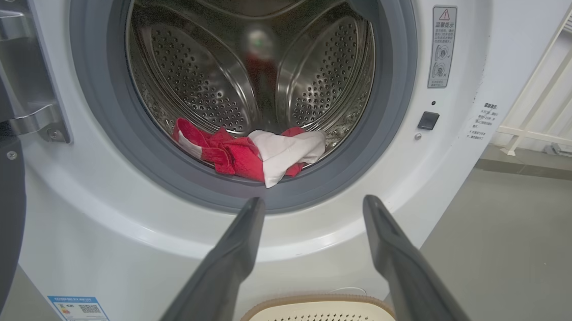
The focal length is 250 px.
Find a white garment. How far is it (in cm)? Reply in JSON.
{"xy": [284, 151], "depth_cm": 39.3}
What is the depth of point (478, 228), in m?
0.911
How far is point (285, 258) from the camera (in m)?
0.391
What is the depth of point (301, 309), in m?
0.445
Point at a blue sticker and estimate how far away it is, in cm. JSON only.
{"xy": [80, 310], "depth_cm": 38.6}
